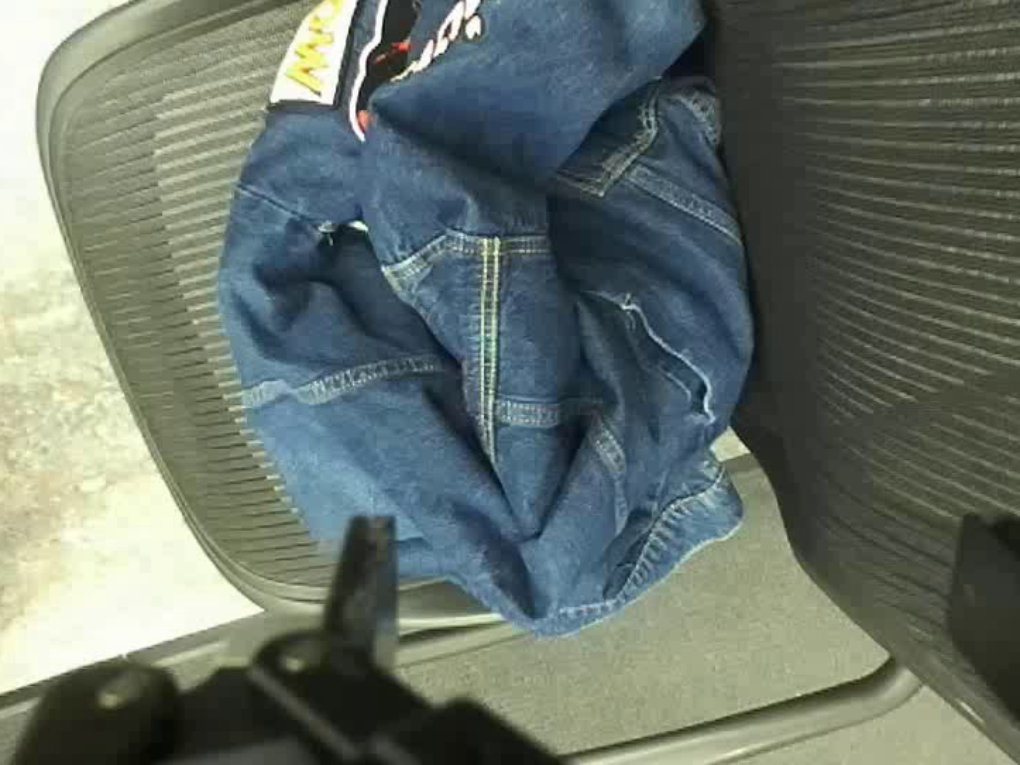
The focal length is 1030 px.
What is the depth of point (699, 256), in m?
0.669
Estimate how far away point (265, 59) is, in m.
0.684
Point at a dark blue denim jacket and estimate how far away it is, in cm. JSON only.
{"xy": [483, 285], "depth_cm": 57.4}
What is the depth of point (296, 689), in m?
0.110
